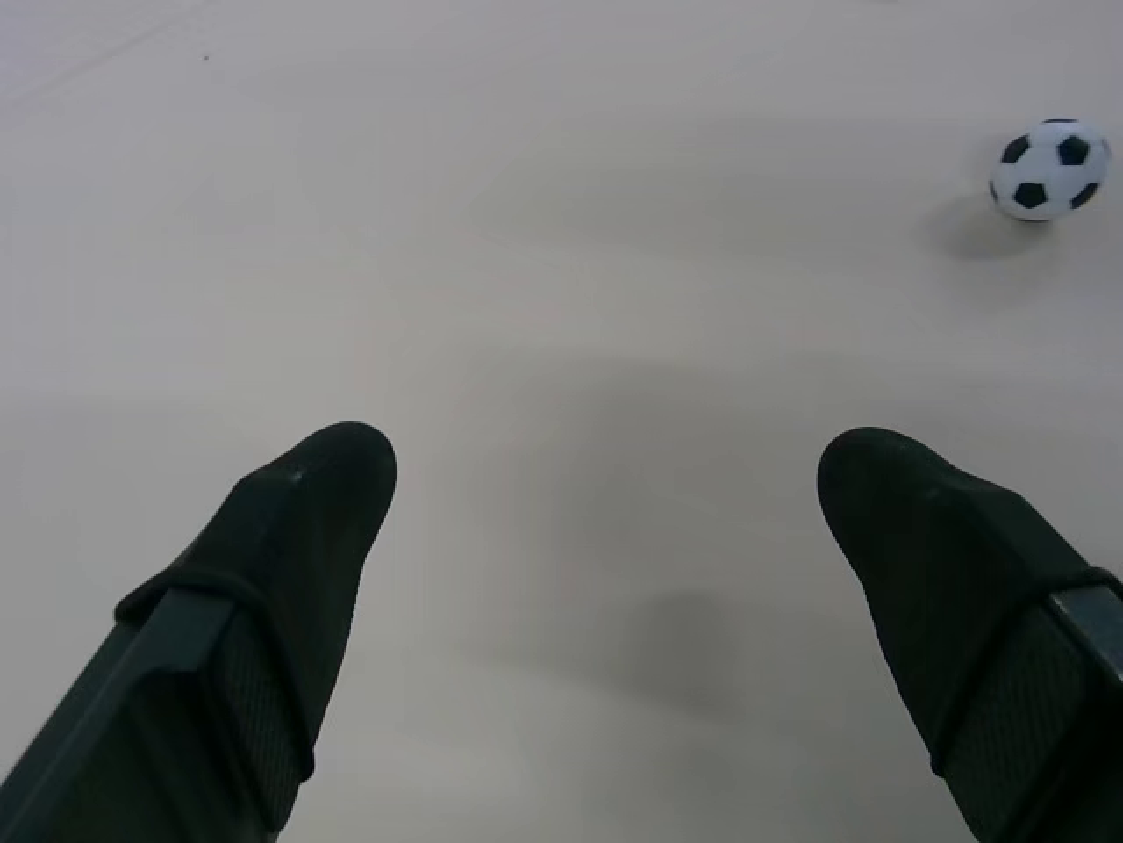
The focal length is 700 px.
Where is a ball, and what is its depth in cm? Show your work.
Position in the image: (1050, 169)
Opposite edges: (1025, 133), (1075, 210)
Size in pixels = √((1075 - 1025)² + (210 - 133)²) = 92 px
Physical size ≈ 2.1 cm
Distance from the camera = focal length × physical size / size in pixels = 700 × 2.1 / 92 = 16.0 cm
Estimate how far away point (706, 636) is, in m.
0.11
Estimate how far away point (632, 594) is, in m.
0.12
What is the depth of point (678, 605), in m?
0.11
